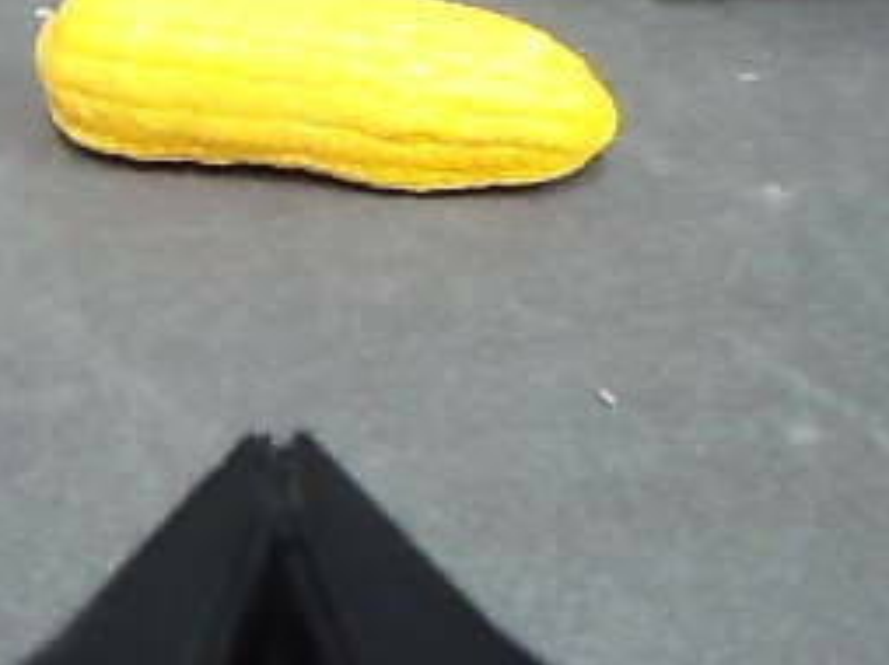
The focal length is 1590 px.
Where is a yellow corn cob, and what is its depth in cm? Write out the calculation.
Pixel: (197, 61)
Edges: (36, 44), (613, 113)
Apparent size = √((613 − 36)² + (113 − 44)²) = 581 px
True size ≈ 13.4 cm
Depth = focal length × true size ÷ apparent size = 1590 × 13.4 ÷ 581 = 36.7 cm
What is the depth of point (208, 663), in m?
0.09
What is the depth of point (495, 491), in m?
0.29
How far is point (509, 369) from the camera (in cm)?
31.5
